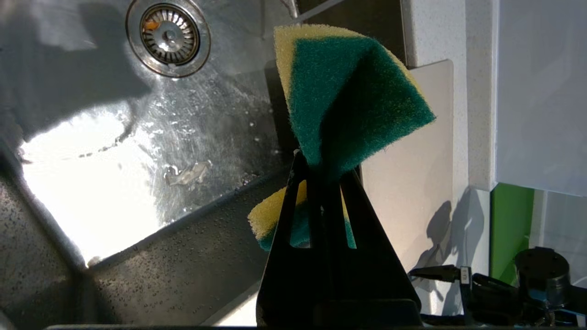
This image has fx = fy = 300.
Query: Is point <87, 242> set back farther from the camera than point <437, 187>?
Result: No.
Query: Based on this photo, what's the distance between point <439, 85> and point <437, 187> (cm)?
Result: 17.1
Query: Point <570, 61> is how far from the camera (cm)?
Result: 44.0
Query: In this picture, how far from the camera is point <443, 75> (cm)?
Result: 46.6
